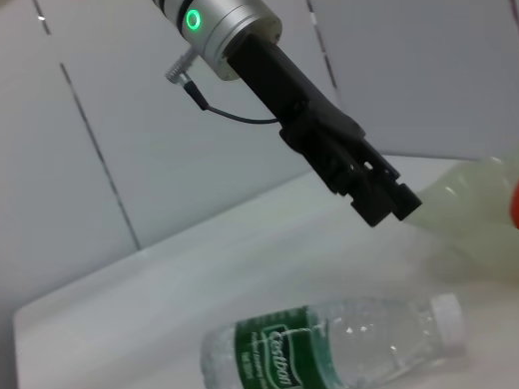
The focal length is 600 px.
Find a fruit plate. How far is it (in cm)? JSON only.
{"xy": [483, 211], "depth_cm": 55.9}
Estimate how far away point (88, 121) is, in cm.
88.4
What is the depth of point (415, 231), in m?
0.631
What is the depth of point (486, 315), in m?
0.443
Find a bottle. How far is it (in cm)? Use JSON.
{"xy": [333, 354], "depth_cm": 39.9}
